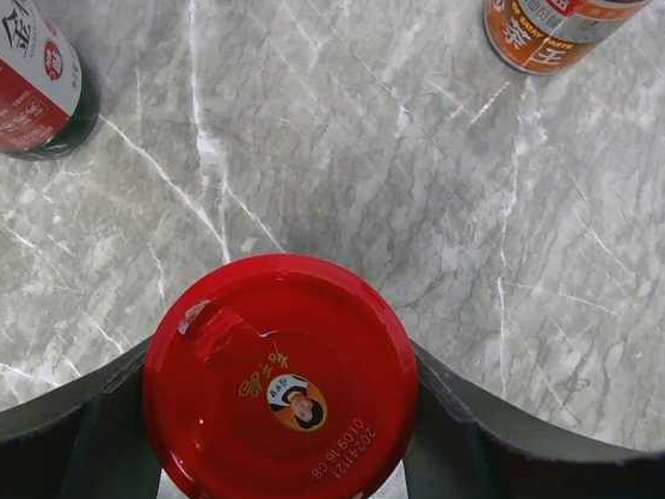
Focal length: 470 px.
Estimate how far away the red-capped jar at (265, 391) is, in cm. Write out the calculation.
Physical size ≈ 6.3 cm
Opposite edges: (143, 391), (417, 391)
Apparent size = 417 − 143 = 274 px
Depth = focal length × physical size / apparent size = 470 × 6.3 / 274 = 10.8 cm
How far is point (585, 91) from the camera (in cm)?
25.3
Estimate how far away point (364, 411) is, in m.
0.109
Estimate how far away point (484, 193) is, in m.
0.250
